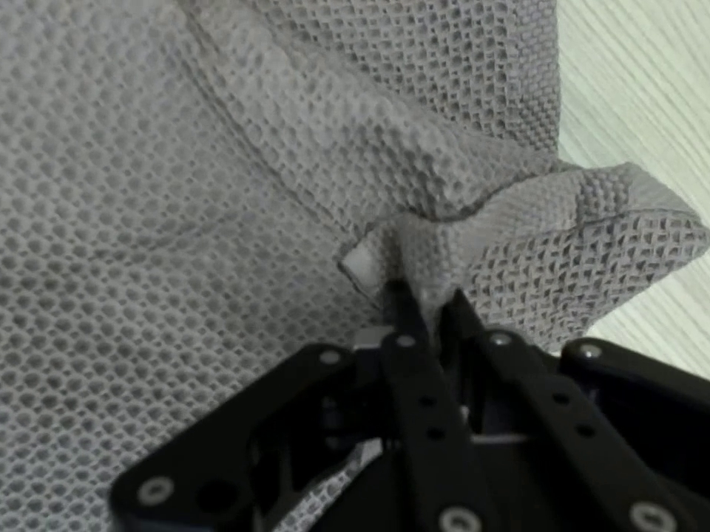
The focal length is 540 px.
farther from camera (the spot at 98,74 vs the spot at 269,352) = spot at 269,352
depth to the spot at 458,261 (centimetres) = 16.2
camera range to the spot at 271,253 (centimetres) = 17.7
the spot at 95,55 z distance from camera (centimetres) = 15.3
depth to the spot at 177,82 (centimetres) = 16.1
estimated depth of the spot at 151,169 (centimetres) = 16.4
